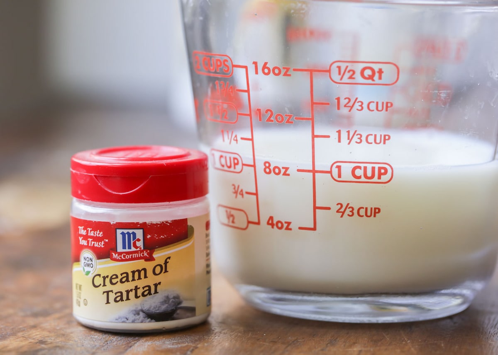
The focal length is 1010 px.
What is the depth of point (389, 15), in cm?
35.3
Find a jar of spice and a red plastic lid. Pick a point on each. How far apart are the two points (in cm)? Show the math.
Jar of spice: pixel (141, 238), depth ≈ 35.3 cm
Red plastic lid: pixel (139, 174), depth ≈ 35.1 cm
Offset in the image plane ≈ 2.2 cm
Depth offset = 35.3 − 35.1 = 0.2 cm
Straight-line distance = √(offset in the image plane² + depth offset²) = √(2.2² + 0.2²) = 2.2 cm
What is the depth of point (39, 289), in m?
0.422
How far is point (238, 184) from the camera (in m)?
0.375
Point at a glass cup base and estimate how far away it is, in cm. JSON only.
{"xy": [363, 303], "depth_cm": 36.8}
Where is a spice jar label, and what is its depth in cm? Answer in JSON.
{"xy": [140, 270], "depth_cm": 35.4}
